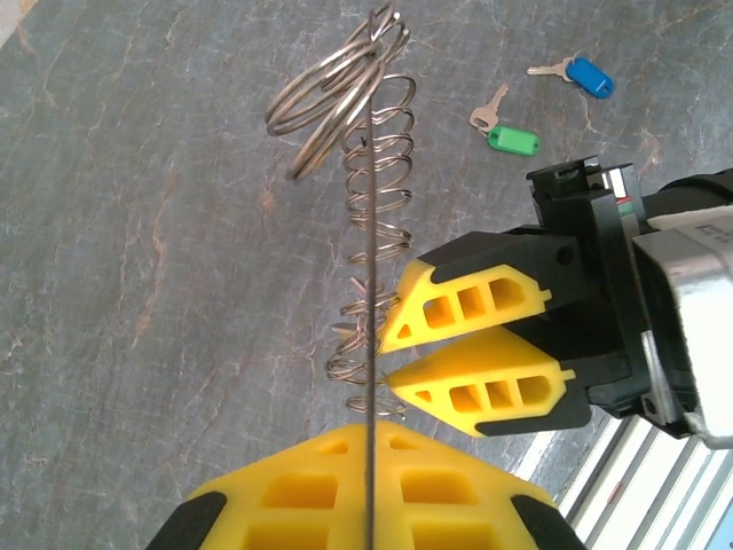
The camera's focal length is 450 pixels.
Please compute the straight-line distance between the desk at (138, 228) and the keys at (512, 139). Looks like 367 mm.
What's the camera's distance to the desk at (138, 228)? The desk at (138, 228) sits about 436 mm away.
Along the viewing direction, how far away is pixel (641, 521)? It's roughly 369 mm from the lens.
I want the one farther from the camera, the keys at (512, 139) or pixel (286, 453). I'd go with the keys at (512, 139).
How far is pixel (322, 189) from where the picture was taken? Looks like 428 mm.
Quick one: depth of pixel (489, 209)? Estimated at 414 mm.
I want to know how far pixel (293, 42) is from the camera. Roughly 452 mm from the viewpoint.
